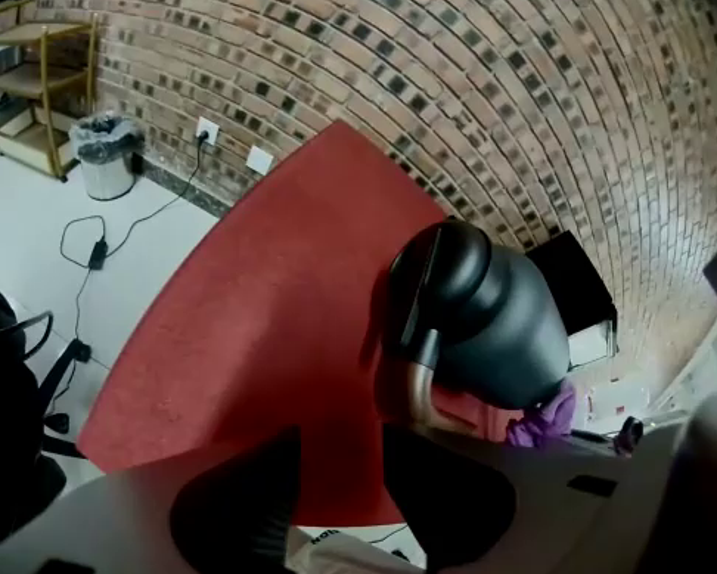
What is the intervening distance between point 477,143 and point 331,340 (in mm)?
758

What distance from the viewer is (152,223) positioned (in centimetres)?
73.7

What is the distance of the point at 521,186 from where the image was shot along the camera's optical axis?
65.7 centimetres

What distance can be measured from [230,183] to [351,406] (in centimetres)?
98.9

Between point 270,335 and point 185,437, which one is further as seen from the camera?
point 270,335

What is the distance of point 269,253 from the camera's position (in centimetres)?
16.7

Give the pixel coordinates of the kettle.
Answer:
[490, 307]

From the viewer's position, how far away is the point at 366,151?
403 millimetres

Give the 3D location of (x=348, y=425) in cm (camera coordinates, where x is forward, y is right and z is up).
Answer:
(14.2, -0.6, -10.0)

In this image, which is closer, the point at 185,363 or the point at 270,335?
the point at 185,363

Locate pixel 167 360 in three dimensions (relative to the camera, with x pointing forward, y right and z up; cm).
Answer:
(9.0, -10.2, -3.8)

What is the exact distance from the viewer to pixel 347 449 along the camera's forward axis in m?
0.13

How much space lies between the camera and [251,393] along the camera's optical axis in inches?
4.46

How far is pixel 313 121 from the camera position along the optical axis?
2.026 feet

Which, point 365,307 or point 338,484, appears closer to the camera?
point 338,484

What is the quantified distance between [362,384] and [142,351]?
151 mm

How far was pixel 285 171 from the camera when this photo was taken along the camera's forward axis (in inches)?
8.78

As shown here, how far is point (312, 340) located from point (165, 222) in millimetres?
1083
